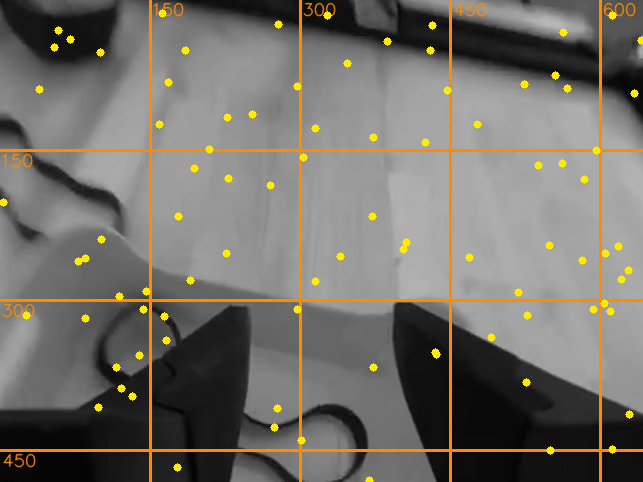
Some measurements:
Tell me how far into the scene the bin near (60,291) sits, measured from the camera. 7.3 inches.
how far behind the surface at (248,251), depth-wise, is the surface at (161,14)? 6.0 inches.
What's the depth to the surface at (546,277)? 13.7 inches.
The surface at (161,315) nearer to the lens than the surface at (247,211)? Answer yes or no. Yes.
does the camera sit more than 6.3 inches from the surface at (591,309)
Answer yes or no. Yes.
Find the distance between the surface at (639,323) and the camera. 13.5 inches.
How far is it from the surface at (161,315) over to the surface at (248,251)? 3.3 inches.
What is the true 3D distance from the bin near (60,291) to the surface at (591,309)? 13.6 inches.
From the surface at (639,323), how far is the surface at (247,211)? 11.5 inches.
